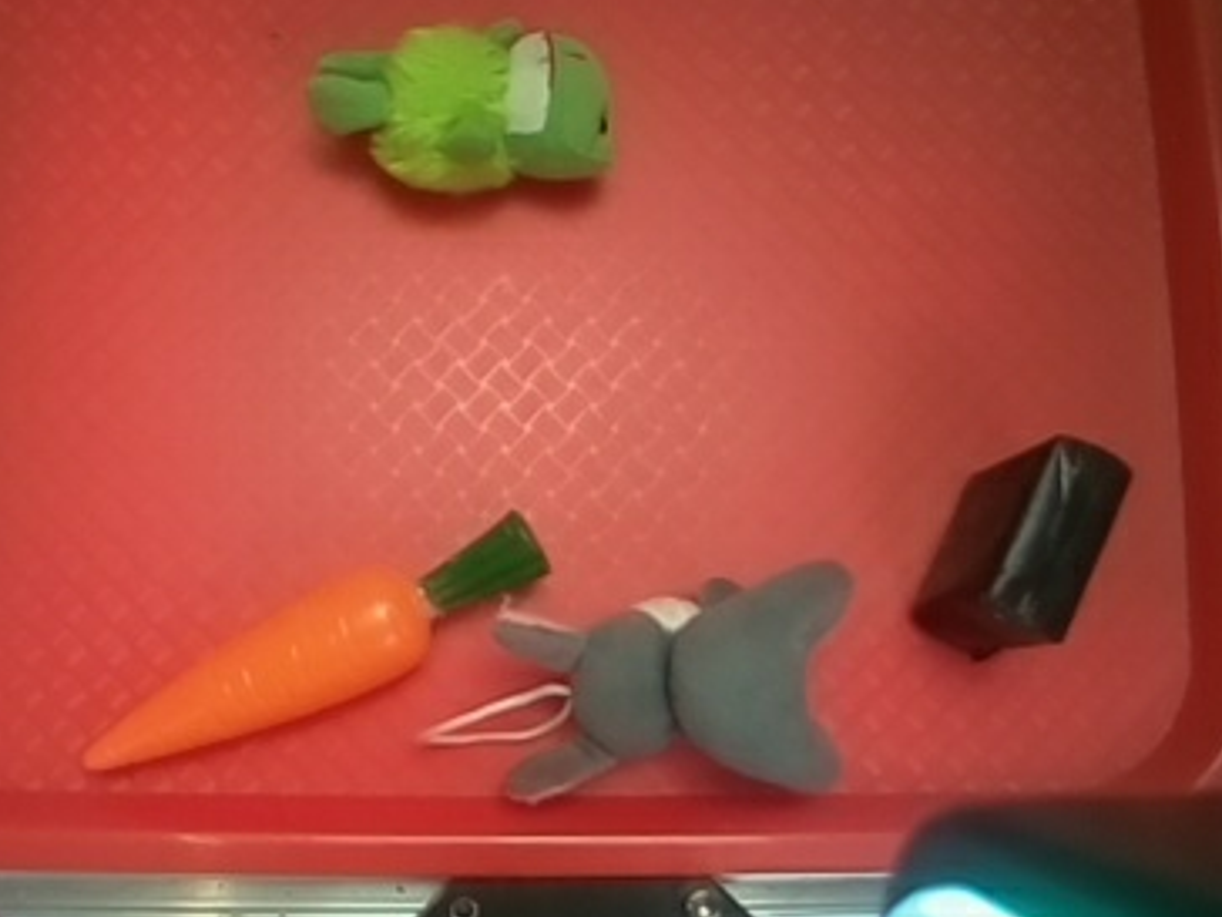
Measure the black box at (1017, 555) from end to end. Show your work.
Actual size ≈ 5.9 cm
Endpoints: (971, 658), (1071, 438)
Size in pixels = sqrt((1071 - 971)^2 + (658 - 438)^2) = 242 px
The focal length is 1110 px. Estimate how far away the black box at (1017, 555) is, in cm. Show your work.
Depth = focal length * actual size / size in pixels = 1110 * 5.9 / 242 = 27.1 cm
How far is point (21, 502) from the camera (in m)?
0.293
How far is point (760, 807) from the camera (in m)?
0.284
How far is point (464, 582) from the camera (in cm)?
27.3
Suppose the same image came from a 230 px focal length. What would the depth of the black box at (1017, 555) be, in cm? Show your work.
Depth = focal length * actual size / size in pixels = 230 * 5.9 / 242 = 5.6 cm
